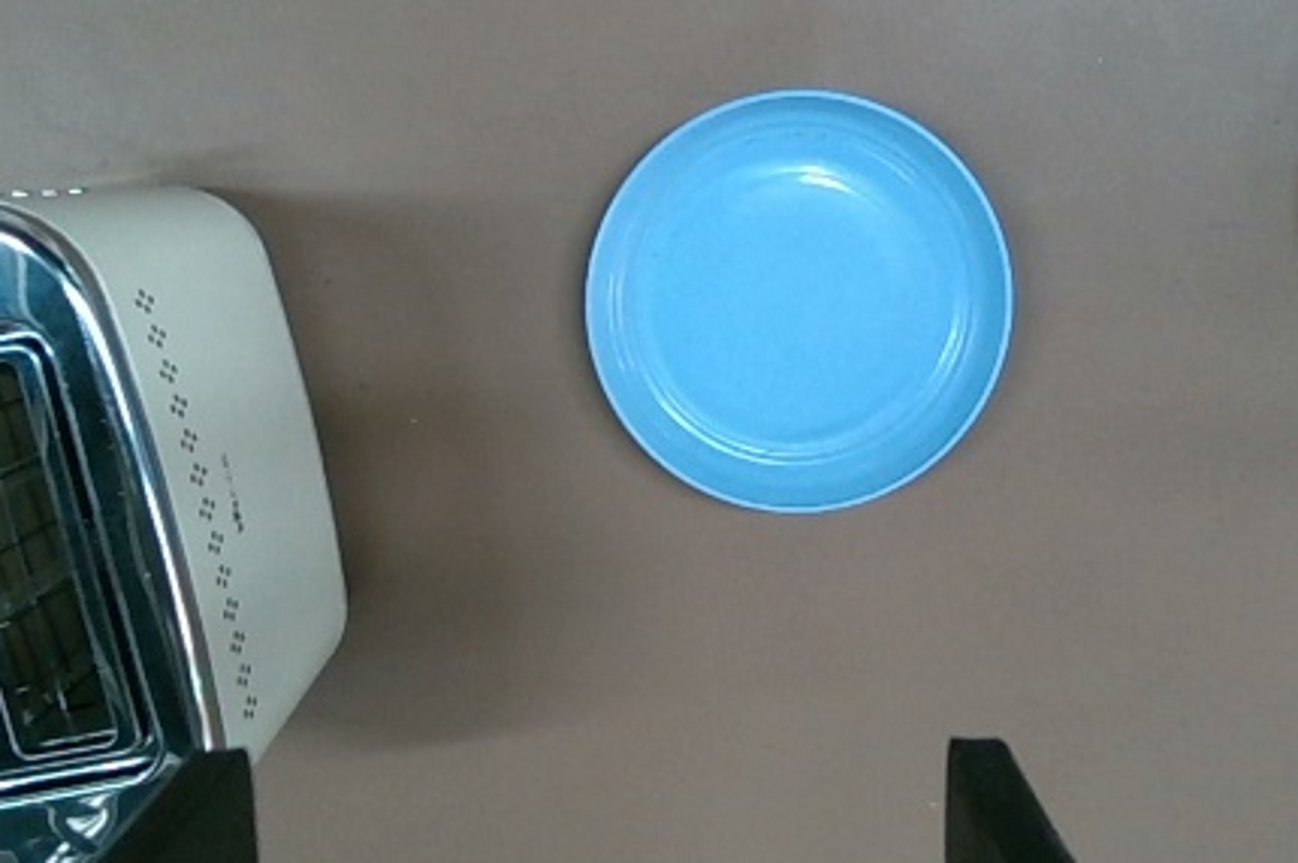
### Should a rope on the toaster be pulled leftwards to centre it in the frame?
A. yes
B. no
B. no

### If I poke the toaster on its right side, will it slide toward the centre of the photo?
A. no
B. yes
A. no

